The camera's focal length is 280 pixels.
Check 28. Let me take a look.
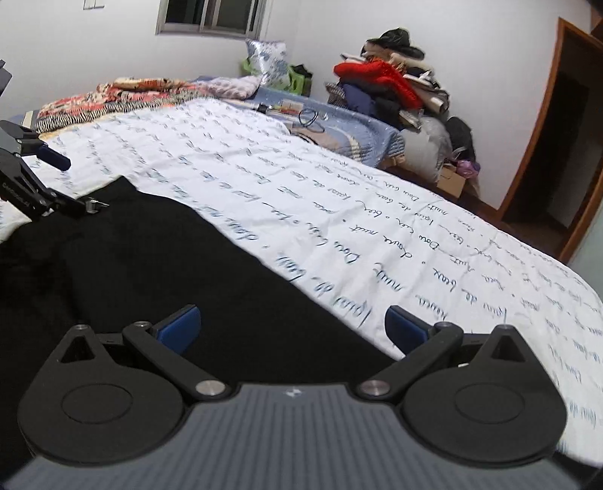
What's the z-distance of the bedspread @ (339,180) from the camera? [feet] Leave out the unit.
1.6

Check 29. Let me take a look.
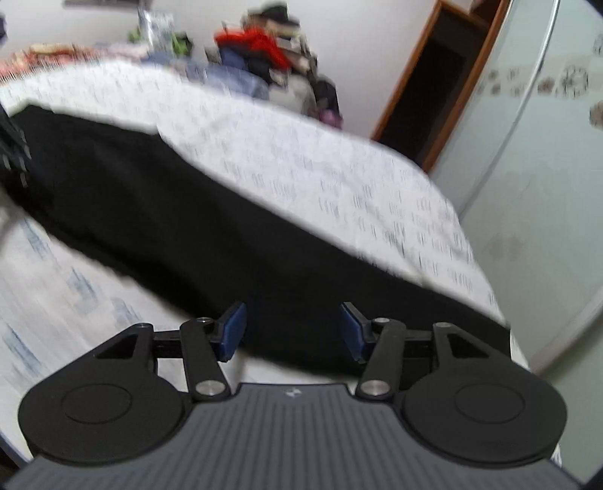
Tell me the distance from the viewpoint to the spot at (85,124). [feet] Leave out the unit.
1.0

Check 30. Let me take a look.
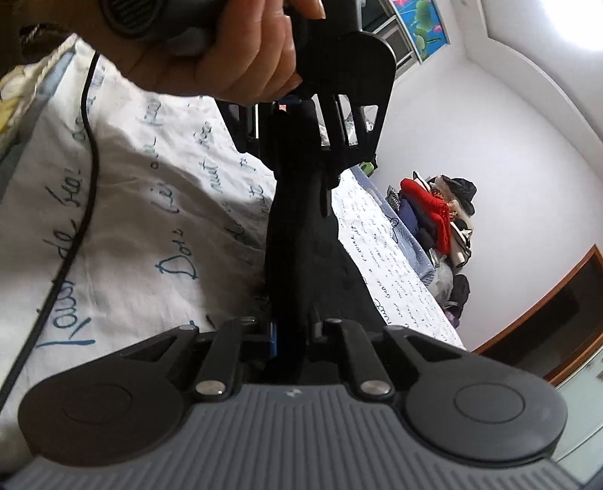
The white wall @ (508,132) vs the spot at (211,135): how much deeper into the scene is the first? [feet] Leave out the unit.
6.3

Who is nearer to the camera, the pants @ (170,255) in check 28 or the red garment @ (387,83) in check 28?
pants

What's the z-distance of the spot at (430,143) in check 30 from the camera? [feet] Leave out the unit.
8.9

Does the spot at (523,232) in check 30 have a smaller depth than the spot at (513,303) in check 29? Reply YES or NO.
NO

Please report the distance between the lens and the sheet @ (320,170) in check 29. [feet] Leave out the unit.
1.5

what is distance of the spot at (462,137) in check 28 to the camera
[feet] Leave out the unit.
6.1

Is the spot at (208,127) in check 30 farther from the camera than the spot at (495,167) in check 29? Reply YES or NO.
NO

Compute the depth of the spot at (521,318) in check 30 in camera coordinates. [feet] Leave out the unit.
6.4

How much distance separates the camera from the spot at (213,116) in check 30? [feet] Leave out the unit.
1.0

